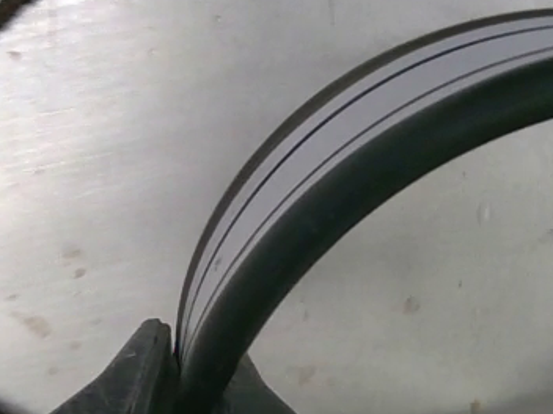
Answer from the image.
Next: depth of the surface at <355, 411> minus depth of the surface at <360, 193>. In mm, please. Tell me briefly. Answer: My estimate is 115 millimeters.
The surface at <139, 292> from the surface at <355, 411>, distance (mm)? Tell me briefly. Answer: approx 77 millimeters
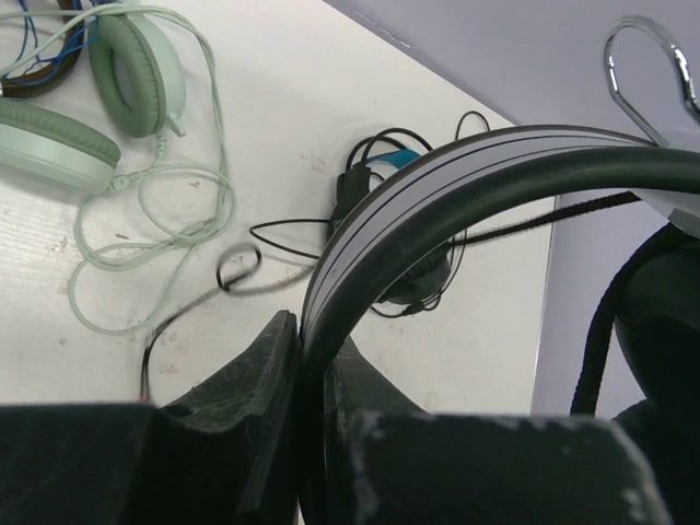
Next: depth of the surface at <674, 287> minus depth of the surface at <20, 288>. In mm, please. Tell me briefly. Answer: My estimate is -267 millimeters.
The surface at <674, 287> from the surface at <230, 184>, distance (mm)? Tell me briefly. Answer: approx 454 millimeters
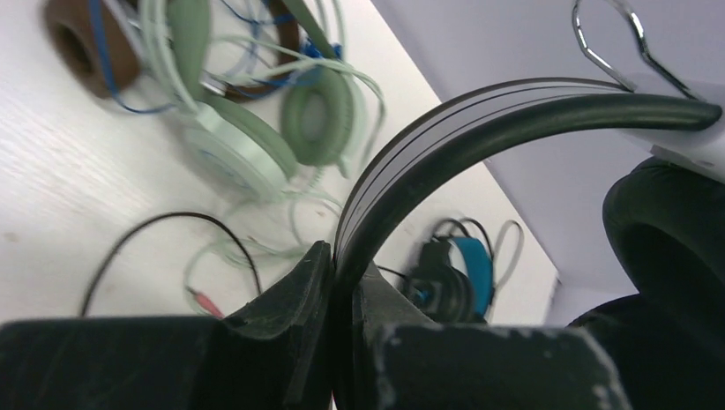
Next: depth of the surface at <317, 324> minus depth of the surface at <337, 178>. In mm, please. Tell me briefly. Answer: My estimate is -399 millimeters.
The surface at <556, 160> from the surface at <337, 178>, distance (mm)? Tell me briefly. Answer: approx 375 millimeters
